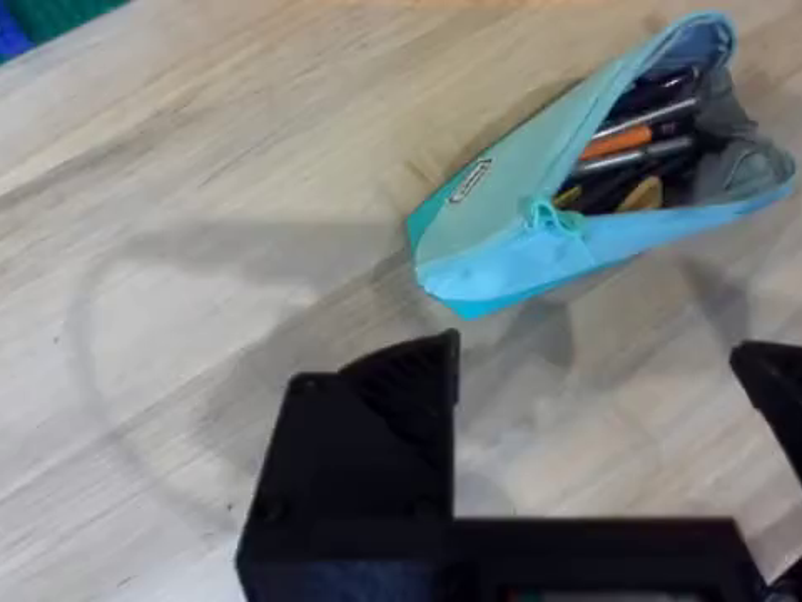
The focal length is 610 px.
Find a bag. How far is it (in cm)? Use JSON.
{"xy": [503, 248], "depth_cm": 31.3}
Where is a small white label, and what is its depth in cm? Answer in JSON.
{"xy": [473, 178], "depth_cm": 35.2}
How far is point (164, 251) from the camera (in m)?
0.35
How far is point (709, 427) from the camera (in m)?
0.44
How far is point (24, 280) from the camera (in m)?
0.33
